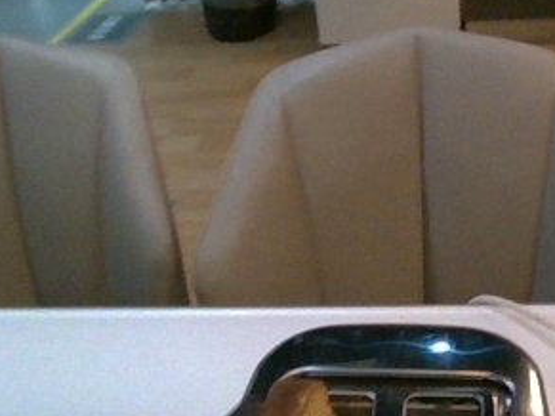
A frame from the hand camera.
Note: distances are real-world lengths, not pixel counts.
the point at [220, 237] distance from the point at [487, 245] ... 30.4 centimeters
closer to viewer the point at [273, 415] vs the point at [98, 98] ... the point at [273, 415]
the point at [426, 392] depth (from camera) ... 36.3 centimeters
